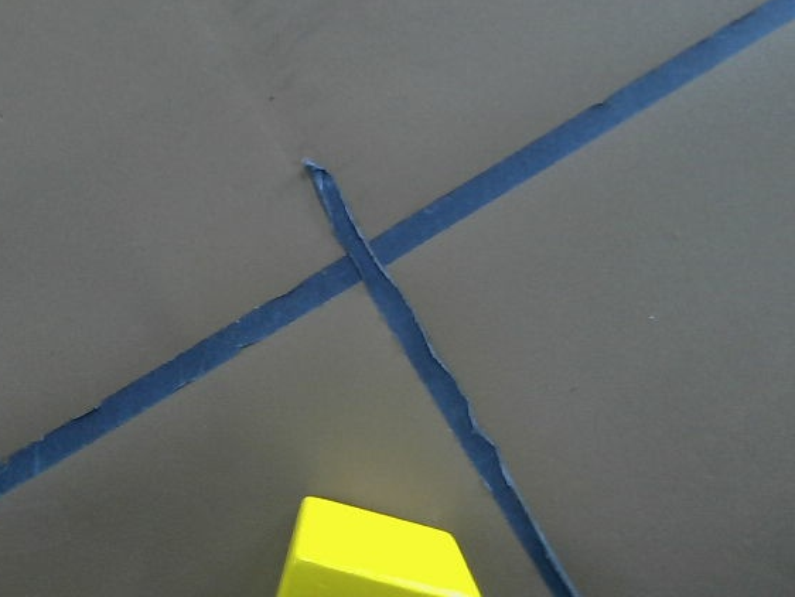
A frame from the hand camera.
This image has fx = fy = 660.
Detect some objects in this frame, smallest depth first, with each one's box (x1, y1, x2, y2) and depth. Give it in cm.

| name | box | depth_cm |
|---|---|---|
| yellow block | [277, 497, 480, 597] | 16.8 |
| blue tape strip | [304, 160, 579, 597] | 21.5 |

